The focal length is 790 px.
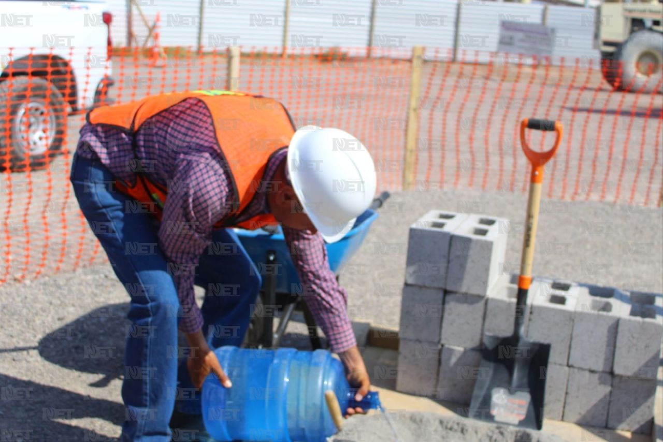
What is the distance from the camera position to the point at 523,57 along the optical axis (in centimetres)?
2244

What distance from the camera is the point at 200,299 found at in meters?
5.59

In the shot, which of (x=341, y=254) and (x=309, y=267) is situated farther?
(x=341, y=254)

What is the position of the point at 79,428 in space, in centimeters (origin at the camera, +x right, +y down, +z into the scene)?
(-125, 103, 391)

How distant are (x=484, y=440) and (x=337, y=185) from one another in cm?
124

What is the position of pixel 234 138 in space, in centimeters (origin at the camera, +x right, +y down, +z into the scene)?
(-37, -31, 299)

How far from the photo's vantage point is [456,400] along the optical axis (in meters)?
4.50

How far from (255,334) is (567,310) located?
5.64 feet

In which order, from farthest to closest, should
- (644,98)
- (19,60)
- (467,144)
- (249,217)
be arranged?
(644,98)
(467,144)
(19,60)
(249,217)

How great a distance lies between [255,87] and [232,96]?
1329cm

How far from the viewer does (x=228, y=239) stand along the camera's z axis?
3842 millimetres

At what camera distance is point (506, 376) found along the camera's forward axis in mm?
4371

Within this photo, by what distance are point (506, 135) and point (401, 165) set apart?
3.48 m

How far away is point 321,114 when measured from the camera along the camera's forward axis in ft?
44.9

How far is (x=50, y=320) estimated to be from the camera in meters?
5.09

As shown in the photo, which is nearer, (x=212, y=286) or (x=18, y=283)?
(x=212, y=286)

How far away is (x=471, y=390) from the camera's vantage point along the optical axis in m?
4.46

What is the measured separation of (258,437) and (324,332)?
0.60 meters

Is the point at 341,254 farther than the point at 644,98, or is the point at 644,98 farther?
the point at 644,98

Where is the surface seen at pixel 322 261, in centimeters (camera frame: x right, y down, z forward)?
(-4, 17, 339)

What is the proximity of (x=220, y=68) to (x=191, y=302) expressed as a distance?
1698 cm

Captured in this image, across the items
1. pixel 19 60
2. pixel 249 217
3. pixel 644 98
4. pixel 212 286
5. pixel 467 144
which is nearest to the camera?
pixel 249 217

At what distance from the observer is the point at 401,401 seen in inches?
177
